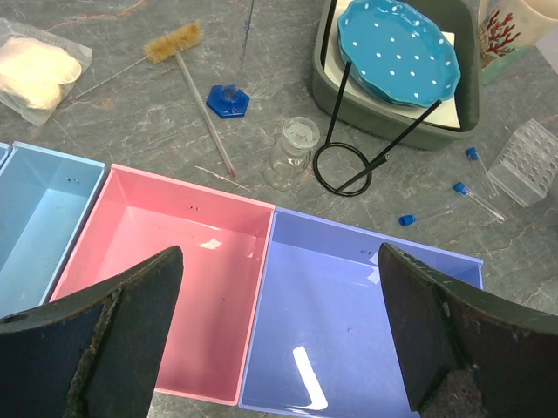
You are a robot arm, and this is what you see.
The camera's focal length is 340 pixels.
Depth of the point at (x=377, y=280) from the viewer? 15.5 in
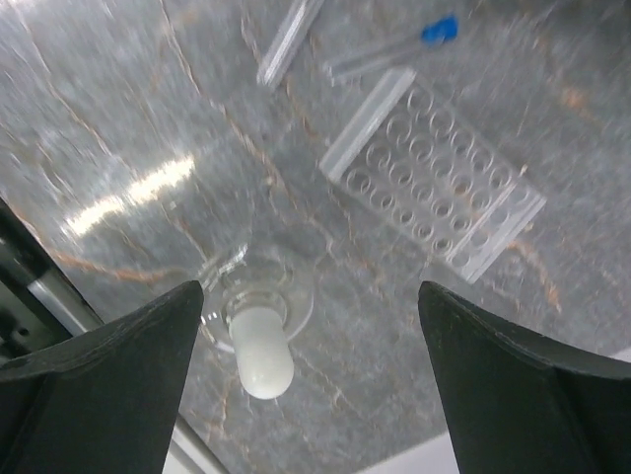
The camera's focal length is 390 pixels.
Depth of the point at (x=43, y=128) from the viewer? 8.7 in
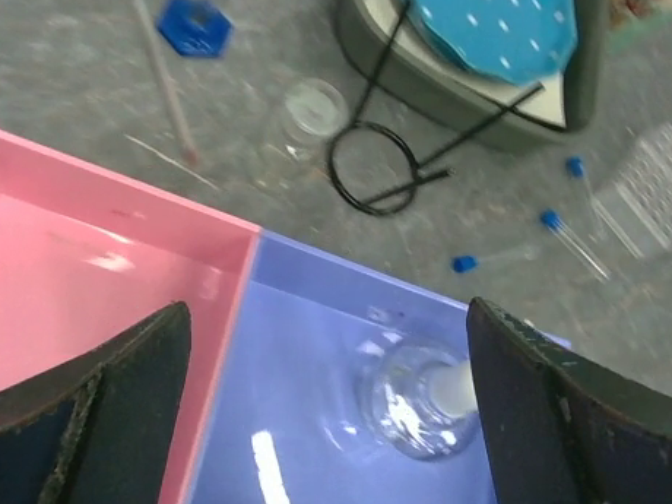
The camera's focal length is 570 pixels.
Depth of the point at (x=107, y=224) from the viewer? 13.7 in
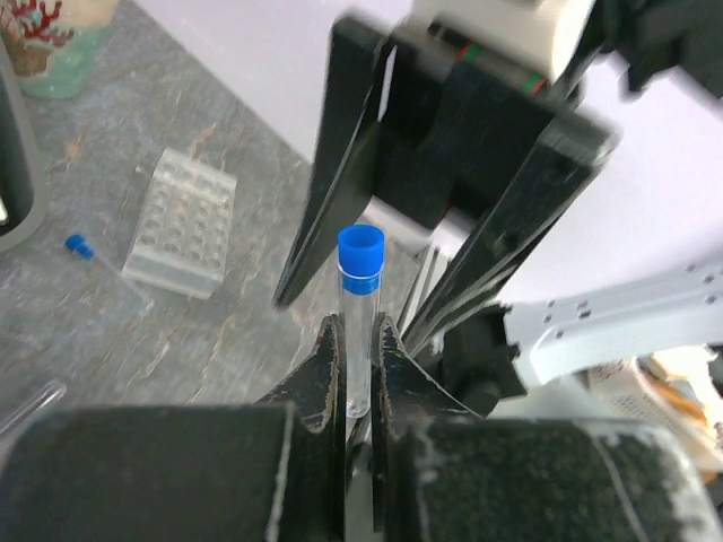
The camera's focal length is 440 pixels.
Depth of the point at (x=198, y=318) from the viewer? 15.3 in
